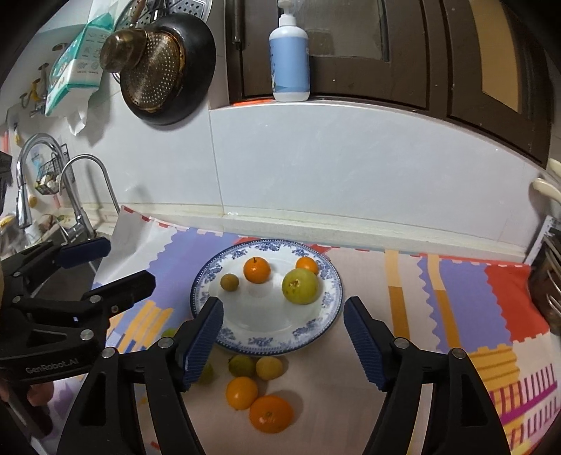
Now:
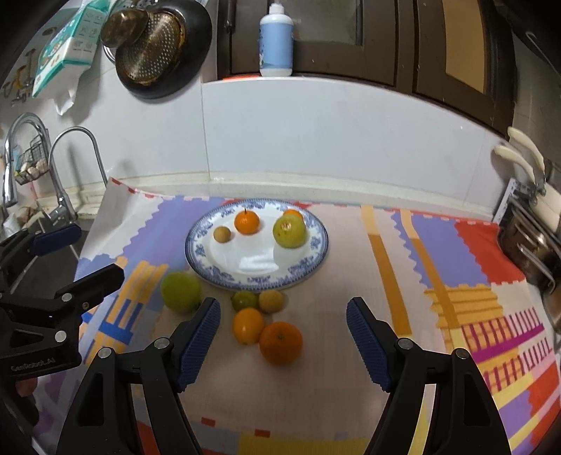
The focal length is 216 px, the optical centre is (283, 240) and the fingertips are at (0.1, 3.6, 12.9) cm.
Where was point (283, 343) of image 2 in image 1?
[272, 420]
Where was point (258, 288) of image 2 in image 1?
[258, 352]
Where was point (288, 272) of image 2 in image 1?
[292, 336]
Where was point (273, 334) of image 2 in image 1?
[263, 409]
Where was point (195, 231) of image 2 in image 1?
[203, 275]
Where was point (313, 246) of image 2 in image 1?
[325, 304]
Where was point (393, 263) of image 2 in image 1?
[411, 324]
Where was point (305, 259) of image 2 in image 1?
[313, 321]
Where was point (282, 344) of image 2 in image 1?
[270, 420]
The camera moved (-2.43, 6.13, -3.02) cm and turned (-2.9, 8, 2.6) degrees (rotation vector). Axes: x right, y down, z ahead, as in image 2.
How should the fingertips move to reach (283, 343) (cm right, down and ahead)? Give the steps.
Match in image 1: (272, 420)
Lens distortion: too large to triangulate
Estimated depth ~ 17.8 cm
Right of the camera ~ 0.0 cm
Down from the camera ~ 9.3 cm
Offset = (right, down, depth) - fingertips = (0.0, 9.3, 17.8) - (0.1, 3.6, 12.9) = (-0.1, 5.7, 4.9) cm
Between the fingers? no
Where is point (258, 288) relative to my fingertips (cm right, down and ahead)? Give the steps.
Match in image 1: (258, 352)
Lens distortion: too large to triangulate
Estimated depth ~ 25.2 cm
Right of the camera = (x - centre x) * depth / focal length = (258 - 283) * 25.2 / 216 = -2.9 cm
Down from the camera = (y - centre y) * depth / focal length = (288 - 240) * 25.2 / 216 = 5.6 cm
Offset = (right, down, depth) - fingertips = (-2.9, 5.6, 25.2) - (0.1, 3.6, 12.9) = (-3.0, 2.0, 12.3) cm
Between the fingers? no
